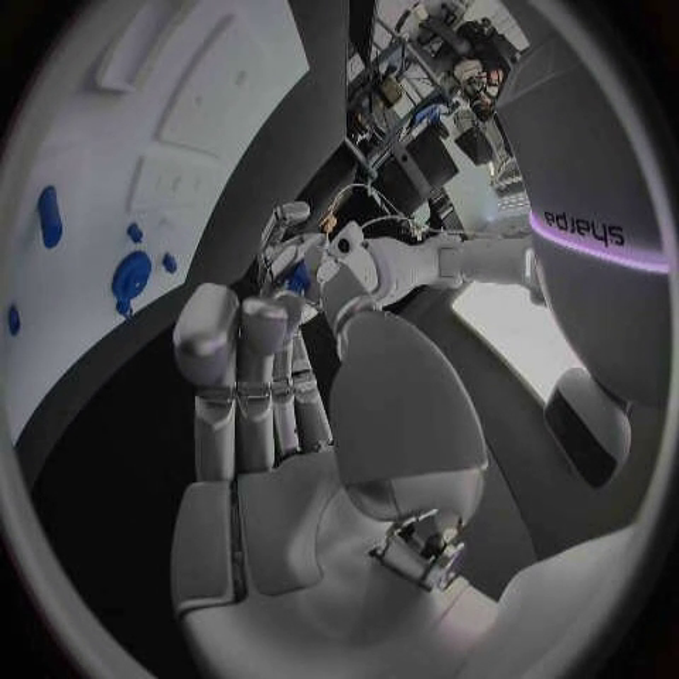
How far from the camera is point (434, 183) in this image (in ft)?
2.920

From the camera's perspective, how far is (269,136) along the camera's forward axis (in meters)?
0.236

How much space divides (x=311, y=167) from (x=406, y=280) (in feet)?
1.439

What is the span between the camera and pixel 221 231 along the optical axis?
33.6 centimetres

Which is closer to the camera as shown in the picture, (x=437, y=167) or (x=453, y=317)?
(x=437, y=167)

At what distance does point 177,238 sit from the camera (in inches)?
8.48

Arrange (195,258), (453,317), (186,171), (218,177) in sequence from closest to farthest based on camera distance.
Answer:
(186,171)
(218,177)
(195,258)
(453,317)

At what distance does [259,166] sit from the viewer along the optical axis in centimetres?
28.4

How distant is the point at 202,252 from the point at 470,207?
10.834 feet

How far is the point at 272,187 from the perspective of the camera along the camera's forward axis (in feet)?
1.310

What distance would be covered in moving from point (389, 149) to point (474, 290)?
1.710 m

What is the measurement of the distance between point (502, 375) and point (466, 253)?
1555 millimetres

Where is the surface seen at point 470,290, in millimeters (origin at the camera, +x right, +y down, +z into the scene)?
(1633, -462, 1904)

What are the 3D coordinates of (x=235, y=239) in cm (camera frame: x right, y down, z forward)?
(-25.7, -20.8, 43.2)

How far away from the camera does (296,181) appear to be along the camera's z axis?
1.629 ft

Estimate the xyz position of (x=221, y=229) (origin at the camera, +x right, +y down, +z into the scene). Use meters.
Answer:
(-0.236, -0.183, 0.333)

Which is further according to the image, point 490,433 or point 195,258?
point 490,433

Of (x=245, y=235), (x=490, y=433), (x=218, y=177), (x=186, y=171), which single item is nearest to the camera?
(x=186, y=171)

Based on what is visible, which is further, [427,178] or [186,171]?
[427,178]

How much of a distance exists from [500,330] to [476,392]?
1.822 ft

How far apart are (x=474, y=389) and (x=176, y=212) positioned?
1973 millimetres

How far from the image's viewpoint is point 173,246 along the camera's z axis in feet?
0.713

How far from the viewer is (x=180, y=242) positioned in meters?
0.228
